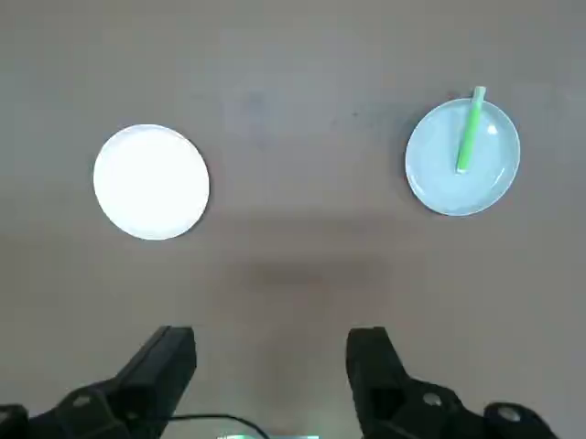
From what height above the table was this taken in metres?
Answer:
Approx. 0.588m
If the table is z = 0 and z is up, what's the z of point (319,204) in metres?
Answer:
Approx. 0.000m
